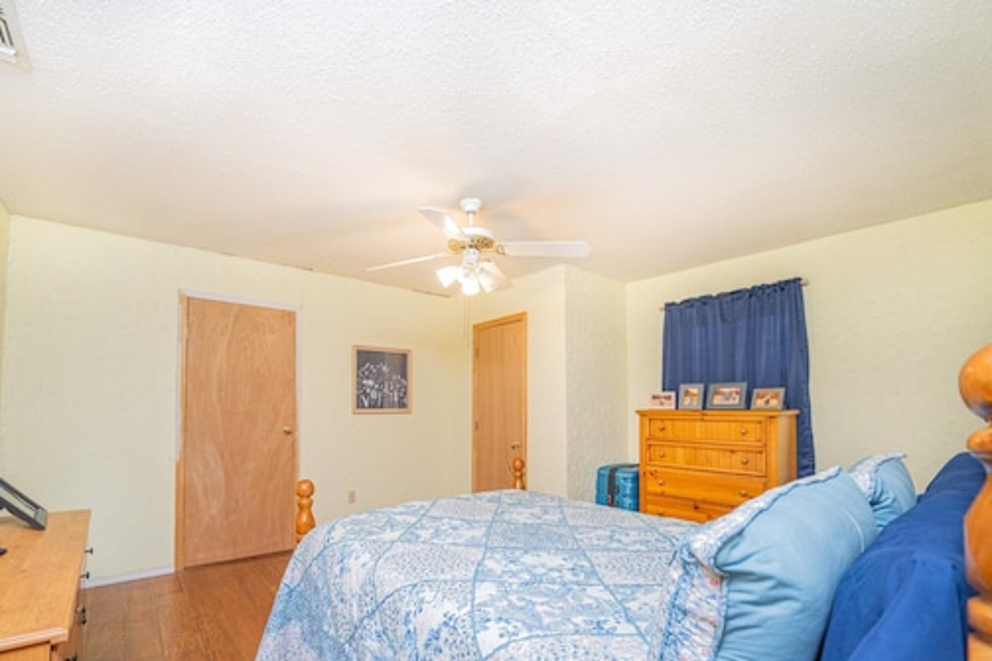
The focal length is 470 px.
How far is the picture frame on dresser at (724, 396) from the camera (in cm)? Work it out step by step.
Endpoints: (708, 396), (747, 396)
Real size ≈ 29.5 cm
Apparent size = 747 - 708 = 39 px
Depth = focal length * real size / apparent size = 470 * 29.5 / 39 = 355.5 cm
